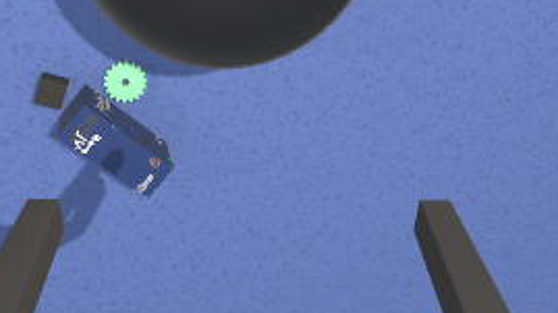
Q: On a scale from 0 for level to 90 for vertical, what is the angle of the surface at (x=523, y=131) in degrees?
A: 0 degrees.
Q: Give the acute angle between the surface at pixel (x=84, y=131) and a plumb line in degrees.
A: 90 degrees.
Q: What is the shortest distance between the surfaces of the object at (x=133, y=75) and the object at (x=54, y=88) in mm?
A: 31 mm.
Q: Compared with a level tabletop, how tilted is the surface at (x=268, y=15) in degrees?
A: 60 degrees.
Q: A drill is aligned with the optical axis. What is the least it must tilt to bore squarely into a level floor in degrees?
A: 27 degrees.
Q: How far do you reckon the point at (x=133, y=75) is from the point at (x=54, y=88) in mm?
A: 72 mm.
